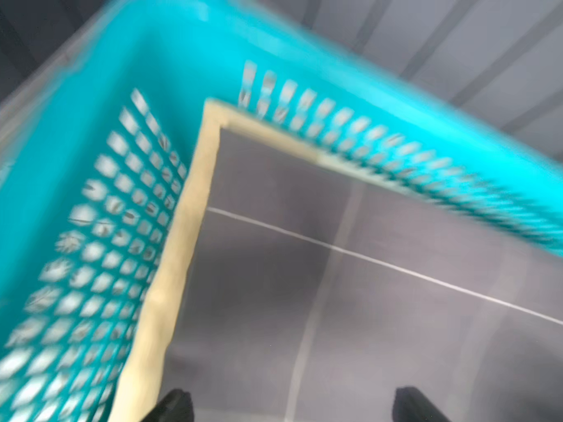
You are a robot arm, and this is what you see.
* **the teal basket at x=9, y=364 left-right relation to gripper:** left
